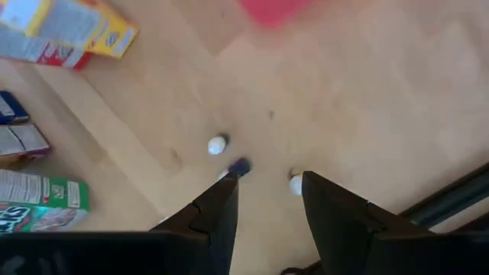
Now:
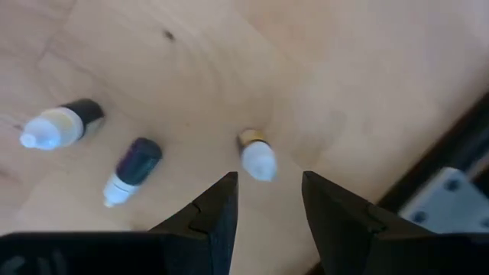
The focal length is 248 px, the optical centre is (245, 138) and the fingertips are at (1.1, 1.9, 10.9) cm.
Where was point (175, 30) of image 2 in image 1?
[275, 111]
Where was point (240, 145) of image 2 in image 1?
[290, 175]
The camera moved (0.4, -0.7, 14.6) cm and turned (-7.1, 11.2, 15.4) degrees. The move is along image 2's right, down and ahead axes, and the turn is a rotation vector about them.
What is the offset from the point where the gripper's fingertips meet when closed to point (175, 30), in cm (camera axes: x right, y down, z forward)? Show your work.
Match in image 1: (275, 111)
Lens distortion: small
Without the rotation = (275, 111) rotated by (7.1, -11.2, -15.4) degrees = (214, 79)
Shift in y = 79 - 30 = 49 px
Pixels from centre = 79 - 138 = -59 px
Depth = (focal length * move down - pixels from centre * move ahead) / shift = (248 * (-0.7) - (-59) * 14.6) / 49 = (-173.6 - (-861.4)) / 49 = 687.8 / 49 = 14.0 cm
Right of the camera = (x - centre x) * depth / focal length = (175 - 245) * 14.0 / 248 = -4.0 cm
Down from the camera = (y - centre y) * depth / focal length = (30 - 138) * 14.0 / 248 = -6.1 cm
Offset = (right, down, depth) - fingertips = (-4.0, -6.1, 14.0) - (1.1, 1.9, 10.9) = (-5.1, -8.0, 3.1) cm
Between the fingers? no
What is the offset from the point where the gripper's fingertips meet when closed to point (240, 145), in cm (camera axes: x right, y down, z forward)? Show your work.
Match in image 1: (290, 175)
Lens distortion: small
Without the rotation = (290, 175) rotated by (7.1, -11.2, -15.4) degrees = (245, 137)
Shift in y = 137 - 145 = -8 px, too small to triangulate
Depth ≈ 16.3 cm
Right of the camera = (x - centre x) * depth / focal length = (240 - 245) * 16.3 / 248 = -0.3 cm
Down from the camera = (y - centre y) * depth / focal length = (145 - 138) * 16.3 / 248 = 0.5 cm
Offset = (right, down, depth) - fingertips = (-0.3, 0.5, 16.3) - (1.1, 1.9, 10.9) = (-1.4, -1.4, 5.4) cm
Between the fingers? no
